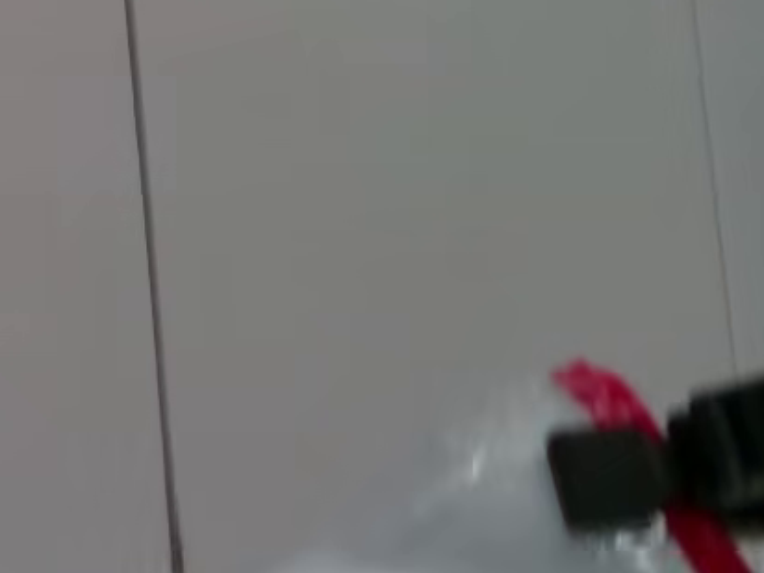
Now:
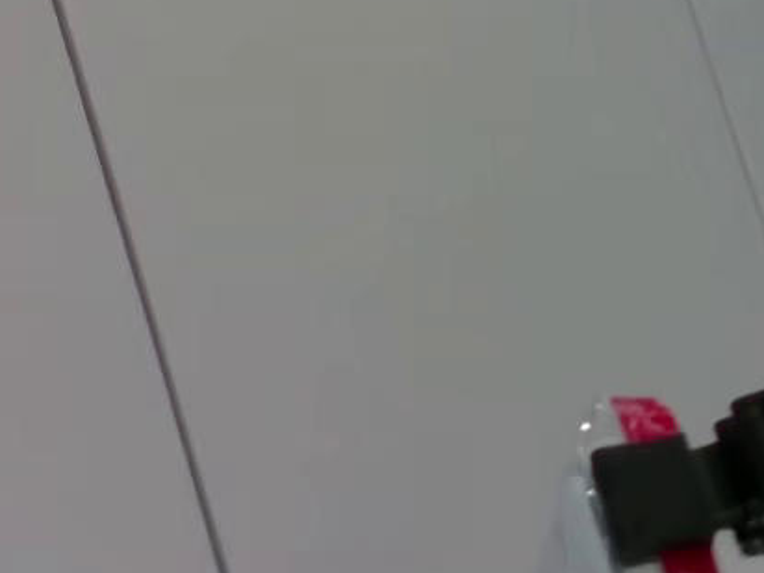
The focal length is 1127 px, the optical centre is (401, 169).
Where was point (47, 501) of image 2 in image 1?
[3, 371]
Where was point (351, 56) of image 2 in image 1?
[367, 16]
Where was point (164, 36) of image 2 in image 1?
out of view
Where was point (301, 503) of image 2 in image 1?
[239, 428]
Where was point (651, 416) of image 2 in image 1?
moved
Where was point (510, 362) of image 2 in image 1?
[458, 340]
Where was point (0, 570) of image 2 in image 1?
out of view
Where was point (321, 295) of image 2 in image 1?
[296, 236]
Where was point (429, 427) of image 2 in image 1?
[371, 384]
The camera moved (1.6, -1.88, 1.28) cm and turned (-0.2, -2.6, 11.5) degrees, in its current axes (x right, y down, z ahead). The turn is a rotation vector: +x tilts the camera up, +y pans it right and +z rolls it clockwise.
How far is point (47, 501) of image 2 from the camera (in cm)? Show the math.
Match in image 1: (3, 371)
Lens distortion: small
With the camera's turn undone = (3, 371) rotated by (0.2, 2.6, -11.5) degrees = (106, 433)
Disparity in y = 433 - 501 = -68 px
Pixels from centre = 433 - 169 = 264 px
Depth = (focal length · move down - pixels from centre · move ahead) / disparity = (1127 · (-1.88) - 264 · 1.28) / (-68) = (-2118.76 - 337.92) / (-68) = -2456.68 / (-68) = 36.1 cm
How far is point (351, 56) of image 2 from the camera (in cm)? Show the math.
Match in image 1: (367, 16)
Lens distortion: small
With the camera's turn undone = (367, 16) rotated by (0.2, 2.6, -11.5) degrees = (388, 17)
Disparity in y = 17 - 56 = -39 px
Pixels from centre = 17 - 169 = -152 px
Depth = (focal length · move down - pixels from centre · move ahead) / disparity = (1127 · (-1.88) - (-152) · 1.28) / (-39) = (-2118.76 - (-194.56)) / (-39) = -1924.2 / (-39) = 49.3 cm
